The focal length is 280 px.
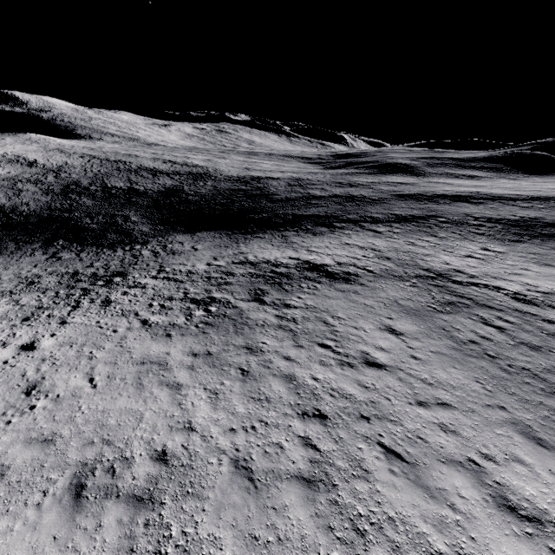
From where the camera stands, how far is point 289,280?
69.7 ft

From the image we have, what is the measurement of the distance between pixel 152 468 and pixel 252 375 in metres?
4.48

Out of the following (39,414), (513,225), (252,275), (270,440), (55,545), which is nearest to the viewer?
(55,545)

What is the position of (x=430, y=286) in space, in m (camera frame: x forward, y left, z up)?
(18.36, -10.13, -0.60)

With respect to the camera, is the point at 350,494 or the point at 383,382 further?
the point at 383,382

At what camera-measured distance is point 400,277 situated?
20.0 m

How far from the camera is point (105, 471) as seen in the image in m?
7.39

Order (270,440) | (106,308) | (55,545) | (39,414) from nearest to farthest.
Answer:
(55,545), (270,440), (39,414), (106,308)

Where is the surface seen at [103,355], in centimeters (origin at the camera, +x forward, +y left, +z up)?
(1309, 820, -366)

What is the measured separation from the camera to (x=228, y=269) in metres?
25.5

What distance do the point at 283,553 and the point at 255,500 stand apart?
1.19 m

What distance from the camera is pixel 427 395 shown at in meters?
9.60

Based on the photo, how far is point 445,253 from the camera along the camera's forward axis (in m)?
24.5

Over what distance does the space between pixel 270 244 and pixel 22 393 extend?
24.6 metres

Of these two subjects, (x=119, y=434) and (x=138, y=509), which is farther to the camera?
(x=119, y=434)

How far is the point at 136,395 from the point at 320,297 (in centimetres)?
1141

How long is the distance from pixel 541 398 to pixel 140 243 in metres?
42.0

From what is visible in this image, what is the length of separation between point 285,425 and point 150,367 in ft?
21.7

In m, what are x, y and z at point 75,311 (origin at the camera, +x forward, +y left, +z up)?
(19.03, 13.83, -2.35)

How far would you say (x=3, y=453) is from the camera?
805 cm

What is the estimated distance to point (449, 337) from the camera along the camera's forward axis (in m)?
12.9

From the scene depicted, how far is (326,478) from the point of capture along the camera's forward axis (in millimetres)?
7016
